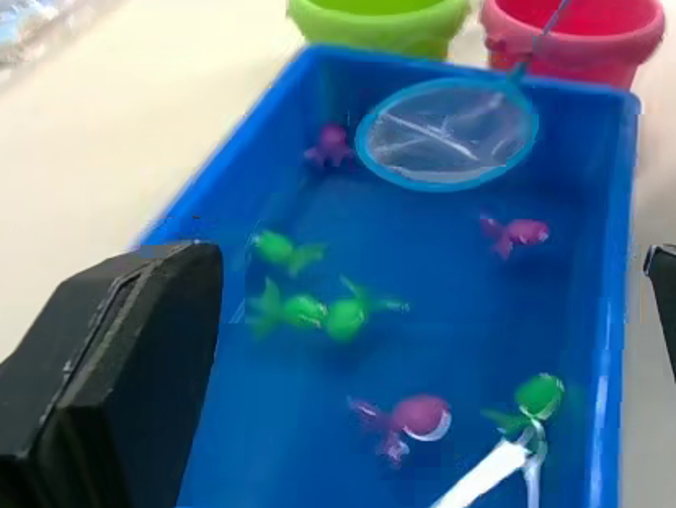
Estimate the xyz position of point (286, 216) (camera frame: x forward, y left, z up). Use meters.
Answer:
(0.354, 0.028, 0.020)

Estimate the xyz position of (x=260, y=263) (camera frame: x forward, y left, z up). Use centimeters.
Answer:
(32.5, 3.8, -0.5)

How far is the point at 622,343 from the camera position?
209 millimetres

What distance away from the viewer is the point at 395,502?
0.232 metres

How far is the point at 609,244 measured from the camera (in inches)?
9.61

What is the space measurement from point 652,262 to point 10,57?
56.5 cm

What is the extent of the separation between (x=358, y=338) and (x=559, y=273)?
0.348 ft

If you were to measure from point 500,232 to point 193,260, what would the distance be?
262mm

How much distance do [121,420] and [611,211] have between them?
0.243 m

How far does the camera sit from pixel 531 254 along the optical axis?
0.321 m

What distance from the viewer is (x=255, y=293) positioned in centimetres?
31.7

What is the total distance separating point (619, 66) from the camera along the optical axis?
0.344m

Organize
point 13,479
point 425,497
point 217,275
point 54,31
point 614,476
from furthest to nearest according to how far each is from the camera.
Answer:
point 54,31, point 425,497, point 614,476, point 217,275, point 13,479

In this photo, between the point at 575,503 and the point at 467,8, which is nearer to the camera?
the point at 575,503

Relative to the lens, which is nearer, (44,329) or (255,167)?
(44,329)

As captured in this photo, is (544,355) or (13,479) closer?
(13,479)

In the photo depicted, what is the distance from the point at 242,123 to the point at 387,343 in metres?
0.132

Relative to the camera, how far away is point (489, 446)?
0.243m

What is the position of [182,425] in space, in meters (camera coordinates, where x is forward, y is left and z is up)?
(0.080, 0.019, -0.021)

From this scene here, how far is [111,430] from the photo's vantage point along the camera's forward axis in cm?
6.1

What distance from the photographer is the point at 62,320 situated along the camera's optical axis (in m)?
0.069

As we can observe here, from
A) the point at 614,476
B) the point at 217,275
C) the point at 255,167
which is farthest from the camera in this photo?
the point at 255,167

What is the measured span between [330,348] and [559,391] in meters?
0.101
